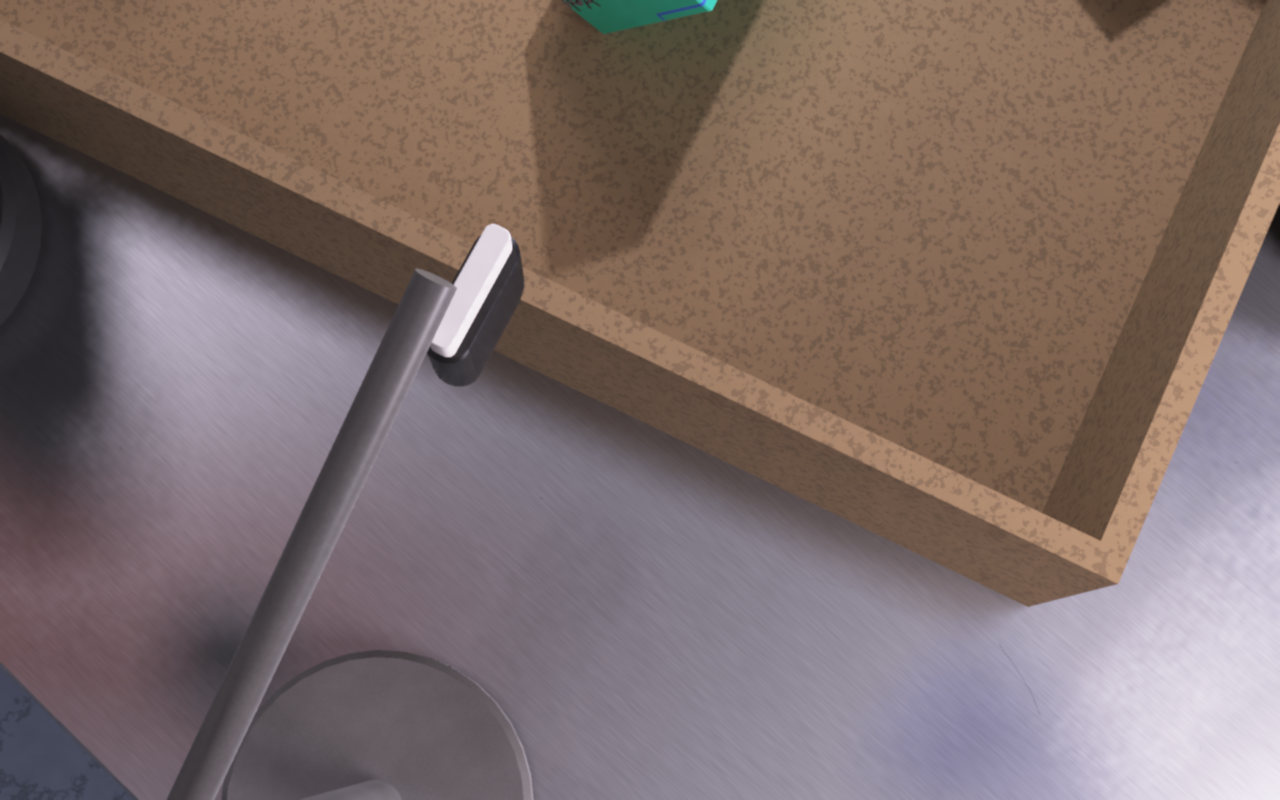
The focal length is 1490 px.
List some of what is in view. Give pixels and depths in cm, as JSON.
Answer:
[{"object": "plug", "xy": [478, 307], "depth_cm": 31.6}]

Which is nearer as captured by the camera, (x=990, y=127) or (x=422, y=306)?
(x=422, y=306)

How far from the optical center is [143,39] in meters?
0.671

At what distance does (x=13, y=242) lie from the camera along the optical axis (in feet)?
2.051

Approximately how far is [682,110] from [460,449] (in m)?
0.180

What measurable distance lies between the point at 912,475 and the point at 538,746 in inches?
8.03

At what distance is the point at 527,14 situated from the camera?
674mm

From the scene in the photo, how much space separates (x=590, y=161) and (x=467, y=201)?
0.187ft

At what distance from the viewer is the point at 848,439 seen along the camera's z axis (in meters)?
0.516

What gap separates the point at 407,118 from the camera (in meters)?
0.664

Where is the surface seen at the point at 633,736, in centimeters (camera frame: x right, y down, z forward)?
(-0.3, 13.8, 61.3)

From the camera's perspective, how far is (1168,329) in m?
0.558

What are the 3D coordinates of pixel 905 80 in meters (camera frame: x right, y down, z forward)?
(0.119, -0.143, 0.667)

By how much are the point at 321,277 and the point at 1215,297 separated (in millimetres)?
365

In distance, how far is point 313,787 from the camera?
595 mm

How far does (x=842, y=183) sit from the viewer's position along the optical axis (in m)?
0.657

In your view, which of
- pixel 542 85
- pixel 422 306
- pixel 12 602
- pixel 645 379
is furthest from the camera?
pixel 542 85
